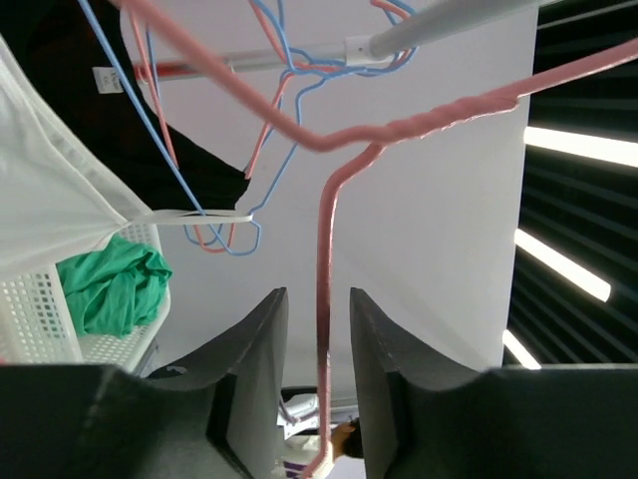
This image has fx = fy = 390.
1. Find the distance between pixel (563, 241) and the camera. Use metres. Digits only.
2.318
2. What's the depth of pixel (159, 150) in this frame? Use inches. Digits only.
13.9
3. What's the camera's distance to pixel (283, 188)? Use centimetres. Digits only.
87.6
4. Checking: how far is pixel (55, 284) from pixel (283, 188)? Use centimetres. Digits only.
50.8
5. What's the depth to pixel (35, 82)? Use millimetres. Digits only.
296
